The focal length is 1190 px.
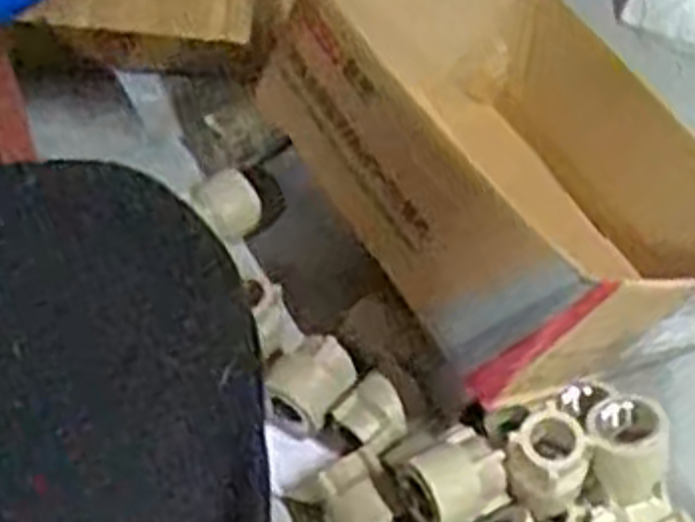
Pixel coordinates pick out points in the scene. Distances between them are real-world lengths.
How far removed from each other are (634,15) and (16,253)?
0.70 metres

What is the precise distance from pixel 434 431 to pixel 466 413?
0.068 feet

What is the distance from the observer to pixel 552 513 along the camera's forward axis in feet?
2.09

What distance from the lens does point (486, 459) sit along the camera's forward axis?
0.64 m

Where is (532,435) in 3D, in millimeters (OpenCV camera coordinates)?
(98, 92, 639)

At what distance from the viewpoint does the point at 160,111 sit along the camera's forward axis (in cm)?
88.2

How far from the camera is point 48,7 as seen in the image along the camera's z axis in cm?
71.2

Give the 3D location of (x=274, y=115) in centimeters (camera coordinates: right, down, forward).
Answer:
(-4.9, -9.8, 80.8)

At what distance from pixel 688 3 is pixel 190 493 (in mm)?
661

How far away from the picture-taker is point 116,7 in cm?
72.4

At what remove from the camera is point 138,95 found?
0.87m

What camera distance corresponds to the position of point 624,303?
602 millimetres

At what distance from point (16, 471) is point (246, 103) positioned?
0.50 metres

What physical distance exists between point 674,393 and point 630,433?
89mm

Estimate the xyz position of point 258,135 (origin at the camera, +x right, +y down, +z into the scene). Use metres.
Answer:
(-0.060, -0.086, 0.825)

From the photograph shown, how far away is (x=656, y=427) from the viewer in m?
0.64

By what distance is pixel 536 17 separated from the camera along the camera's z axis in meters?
0.79

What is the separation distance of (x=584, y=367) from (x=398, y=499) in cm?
12.4
